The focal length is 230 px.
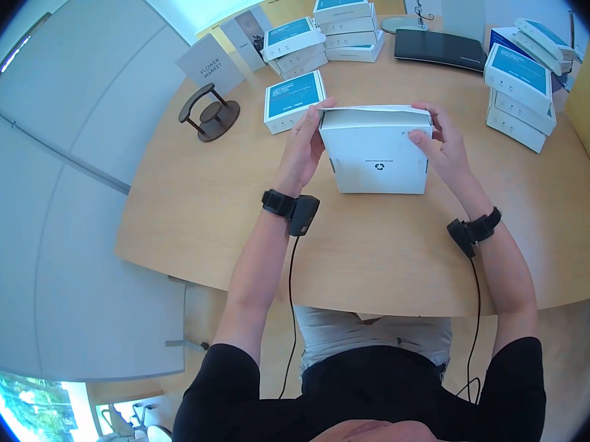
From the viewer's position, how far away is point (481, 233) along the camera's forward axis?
27.6cm

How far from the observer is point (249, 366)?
28.8cm

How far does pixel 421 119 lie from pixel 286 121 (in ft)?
1.24

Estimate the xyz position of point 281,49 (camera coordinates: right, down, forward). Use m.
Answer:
(-0.042, -0.528, 0.552)

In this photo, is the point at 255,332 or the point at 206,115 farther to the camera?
the point at 206,115

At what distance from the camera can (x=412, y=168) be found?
350mm

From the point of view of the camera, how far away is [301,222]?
377 mm

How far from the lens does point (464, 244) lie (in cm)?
31.4

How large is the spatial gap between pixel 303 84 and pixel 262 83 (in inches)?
10.42

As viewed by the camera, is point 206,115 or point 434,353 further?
point 206,115

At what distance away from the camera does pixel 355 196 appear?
454mm

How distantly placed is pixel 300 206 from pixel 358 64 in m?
0.58

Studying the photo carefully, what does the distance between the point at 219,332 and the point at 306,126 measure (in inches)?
14.01

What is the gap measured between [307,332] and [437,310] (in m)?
0.39

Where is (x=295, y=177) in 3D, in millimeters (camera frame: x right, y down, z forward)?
(1, -71, 372)

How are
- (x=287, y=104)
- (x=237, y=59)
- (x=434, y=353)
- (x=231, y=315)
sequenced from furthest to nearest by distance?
1. (x=237, y=59)
2. (x=287, y=104)
3. (x=434, y=353)
4. (x=231, y=315)

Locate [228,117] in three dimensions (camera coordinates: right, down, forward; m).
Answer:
(-0.234, -0.368, 0.724)

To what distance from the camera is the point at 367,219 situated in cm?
42.9

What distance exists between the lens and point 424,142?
0.915 ft

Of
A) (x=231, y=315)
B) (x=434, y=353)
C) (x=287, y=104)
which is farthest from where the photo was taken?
(x=287, y=104)

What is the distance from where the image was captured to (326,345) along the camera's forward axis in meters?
0.58

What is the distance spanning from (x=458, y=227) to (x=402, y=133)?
0.19m
